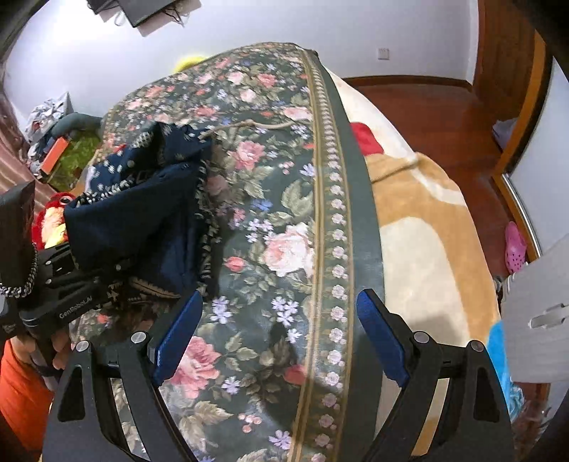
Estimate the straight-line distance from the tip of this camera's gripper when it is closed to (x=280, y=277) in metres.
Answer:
0.072

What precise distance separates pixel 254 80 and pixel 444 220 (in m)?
0.470

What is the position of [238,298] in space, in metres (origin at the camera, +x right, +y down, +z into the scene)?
(-0.036, 0.060, 0.198)

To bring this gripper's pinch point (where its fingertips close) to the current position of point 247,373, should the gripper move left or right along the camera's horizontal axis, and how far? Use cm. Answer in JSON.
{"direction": "left", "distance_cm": 2.5}

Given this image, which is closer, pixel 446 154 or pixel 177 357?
pixel 177 357

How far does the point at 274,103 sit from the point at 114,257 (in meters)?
0.403

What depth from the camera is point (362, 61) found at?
1.043 metres

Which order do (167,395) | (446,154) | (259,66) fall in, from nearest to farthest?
(167,395), (259,66), (446,154)

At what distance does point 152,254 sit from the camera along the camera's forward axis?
19.4 centimetres

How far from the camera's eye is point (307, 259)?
0.203m

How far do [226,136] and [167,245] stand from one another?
204mm

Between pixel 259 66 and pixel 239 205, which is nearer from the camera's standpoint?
pixel 239 205

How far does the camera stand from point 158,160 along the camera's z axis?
208 millimetres

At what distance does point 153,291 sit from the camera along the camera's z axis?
0.612ft

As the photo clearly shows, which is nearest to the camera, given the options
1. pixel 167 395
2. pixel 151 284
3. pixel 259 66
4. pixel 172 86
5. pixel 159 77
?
pixel 167 395

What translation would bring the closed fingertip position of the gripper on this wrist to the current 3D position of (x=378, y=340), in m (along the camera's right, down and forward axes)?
(0.043, 0.010, -0.048)

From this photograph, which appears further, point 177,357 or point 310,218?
point 310,218

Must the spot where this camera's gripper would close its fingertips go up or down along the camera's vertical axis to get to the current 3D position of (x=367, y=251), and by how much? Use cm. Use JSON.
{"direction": "up", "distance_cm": 2.2}

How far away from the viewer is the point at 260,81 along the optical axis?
0.412 metres

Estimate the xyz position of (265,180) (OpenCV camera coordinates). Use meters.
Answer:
(-0.016, -0.070, 0.273)

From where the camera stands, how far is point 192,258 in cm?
20.1

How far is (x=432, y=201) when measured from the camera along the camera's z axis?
7.24 inches

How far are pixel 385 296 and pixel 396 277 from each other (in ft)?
0.062

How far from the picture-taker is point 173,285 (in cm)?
19.1

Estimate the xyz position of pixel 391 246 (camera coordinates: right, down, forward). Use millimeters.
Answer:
(99, 10, 174)

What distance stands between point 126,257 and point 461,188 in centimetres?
112.1

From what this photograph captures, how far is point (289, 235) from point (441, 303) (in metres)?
0.161
